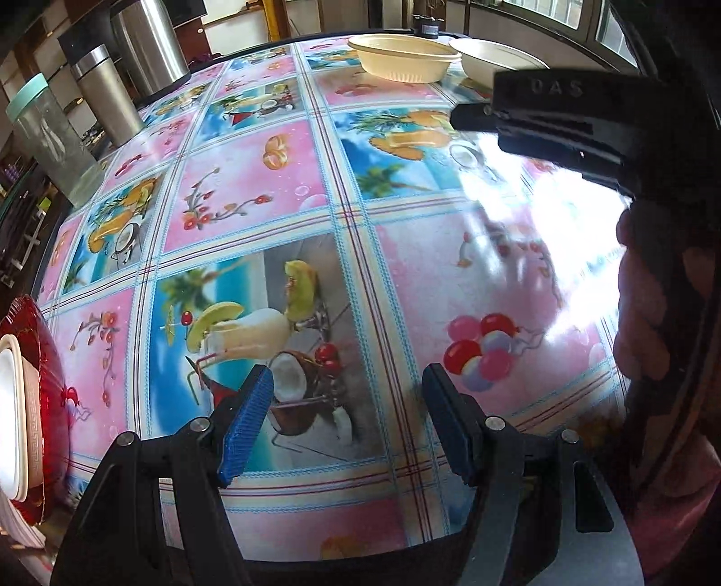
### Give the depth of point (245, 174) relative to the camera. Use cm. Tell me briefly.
The camera is 20.0 cm from point (245, 174).

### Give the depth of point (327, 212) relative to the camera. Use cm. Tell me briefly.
The camera is 17.3 cm from point (327, 212).

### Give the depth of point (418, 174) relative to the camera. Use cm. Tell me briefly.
The camera is 18.5 cm from point (418, 174).

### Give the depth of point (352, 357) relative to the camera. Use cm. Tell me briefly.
The camera is 13.2 cm from point (352, 357).

